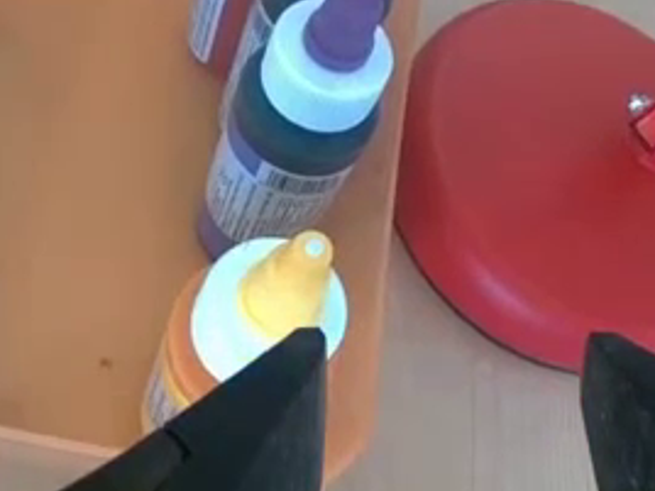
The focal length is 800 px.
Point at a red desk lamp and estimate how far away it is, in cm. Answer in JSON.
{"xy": [575, 213], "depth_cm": 27.0}
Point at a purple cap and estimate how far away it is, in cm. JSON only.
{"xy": [338, 32], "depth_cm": 16.2}
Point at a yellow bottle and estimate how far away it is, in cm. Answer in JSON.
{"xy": [267, 294], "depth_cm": 13.7}
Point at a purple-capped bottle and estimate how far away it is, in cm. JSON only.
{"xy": [316, 76], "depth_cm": 16.7}
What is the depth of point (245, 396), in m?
0.083
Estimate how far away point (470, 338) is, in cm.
26.8
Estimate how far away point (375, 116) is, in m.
0.183
